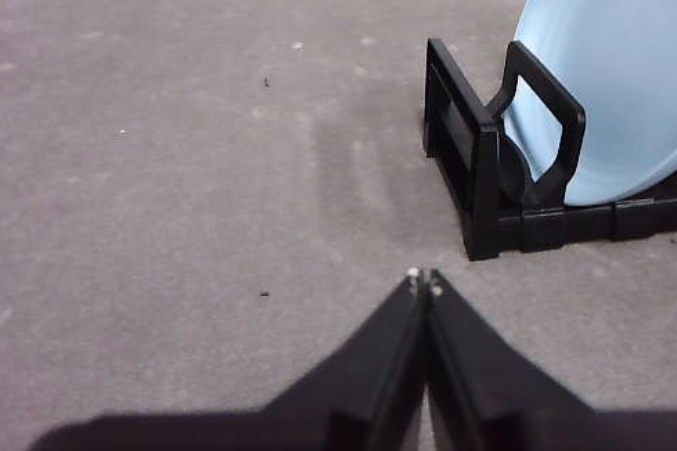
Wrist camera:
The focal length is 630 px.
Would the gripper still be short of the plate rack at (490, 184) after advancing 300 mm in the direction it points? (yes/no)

no

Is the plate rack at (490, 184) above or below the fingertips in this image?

above

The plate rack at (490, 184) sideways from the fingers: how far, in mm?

33 to the right

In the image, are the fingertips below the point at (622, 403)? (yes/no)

no

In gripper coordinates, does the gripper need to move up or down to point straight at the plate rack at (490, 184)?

down

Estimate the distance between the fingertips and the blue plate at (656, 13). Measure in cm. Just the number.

27.1

